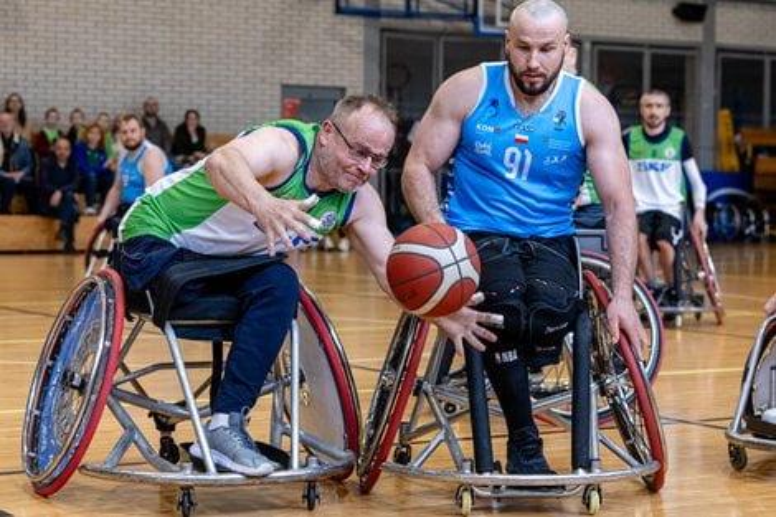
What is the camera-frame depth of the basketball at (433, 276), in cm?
412.1
